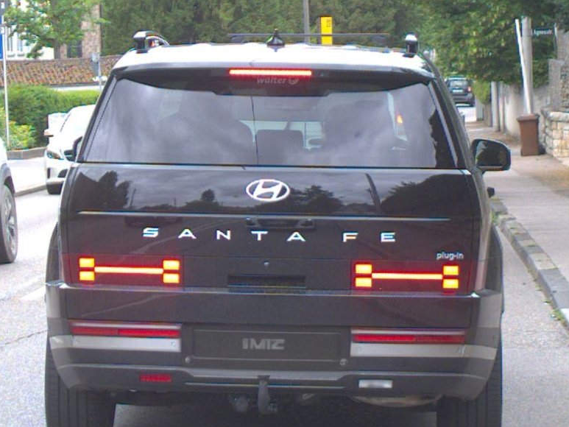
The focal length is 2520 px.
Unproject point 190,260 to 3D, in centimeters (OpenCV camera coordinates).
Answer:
(-36, 18, 951)

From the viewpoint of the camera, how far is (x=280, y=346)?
31.1 feet

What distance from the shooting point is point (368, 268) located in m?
9.52

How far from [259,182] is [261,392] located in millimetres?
784

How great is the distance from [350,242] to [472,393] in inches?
28.8

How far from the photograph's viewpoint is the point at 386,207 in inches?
374

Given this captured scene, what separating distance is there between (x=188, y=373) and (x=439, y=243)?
1062 mm

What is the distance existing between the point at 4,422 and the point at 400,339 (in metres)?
2.81

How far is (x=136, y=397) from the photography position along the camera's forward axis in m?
9.54

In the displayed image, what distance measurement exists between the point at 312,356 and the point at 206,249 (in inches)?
22.7

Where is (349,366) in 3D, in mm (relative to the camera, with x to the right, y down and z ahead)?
(243, 571, 9565)

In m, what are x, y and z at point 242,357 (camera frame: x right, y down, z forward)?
(-0.16, 0.54, 9.54)

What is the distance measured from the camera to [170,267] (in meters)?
9.56

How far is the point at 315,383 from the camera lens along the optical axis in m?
9.49

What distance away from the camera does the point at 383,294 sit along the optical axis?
9539 millimetres

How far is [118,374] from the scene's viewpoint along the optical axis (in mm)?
9596

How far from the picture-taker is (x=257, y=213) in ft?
30.6
